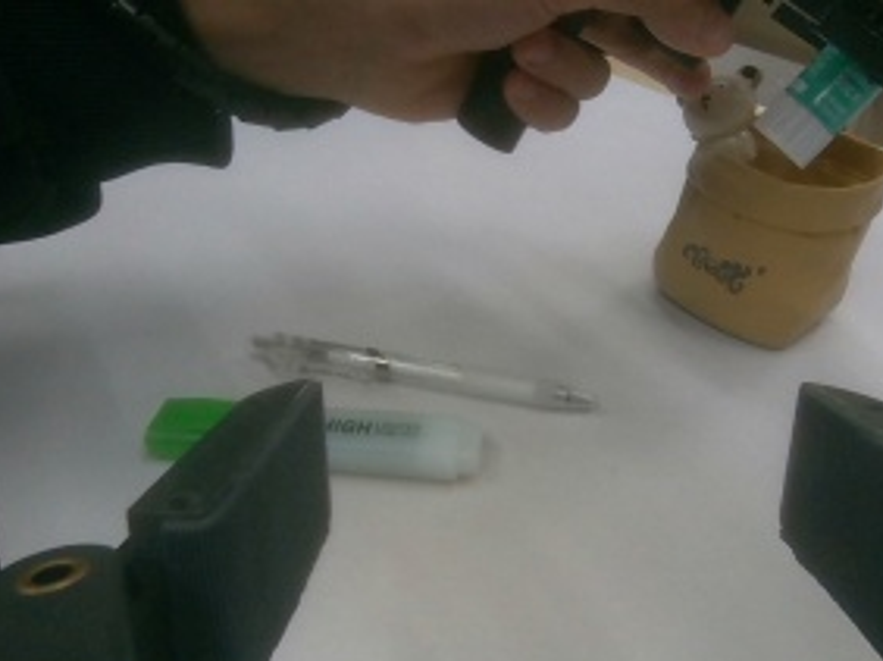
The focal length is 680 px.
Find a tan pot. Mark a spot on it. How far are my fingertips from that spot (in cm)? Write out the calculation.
Where the fingertips would meet: pixel (547, 416), depth ≈ 11.2 cm
Tan pot: pixel (768, 227), depth ≈ 26.5 cm
Forward = object depth - fingertip depth = 26.5 - 11.2 = 15.3 cm
Right of the fingertips ≈ 9.9 cm
Down from the fingertips ≈ -6.5 cm
Total distance = √(forward² + right² + down²) = √(15.3² + 9.9² + (-6.5)²) = 19.3 cm
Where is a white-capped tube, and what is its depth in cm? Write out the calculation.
Pixel: (399, 446)
Edges: (405, 415), (405, 477)
Apparent span = 477 - 415 = 62 px
Real span ≈ 2.2 cm
Depth = focal length × real span / apparent span = 680 × 2.2 / 62 = 24.1 cm
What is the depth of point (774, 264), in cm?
27.2
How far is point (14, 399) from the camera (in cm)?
27.2
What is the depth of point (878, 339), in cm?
30.5
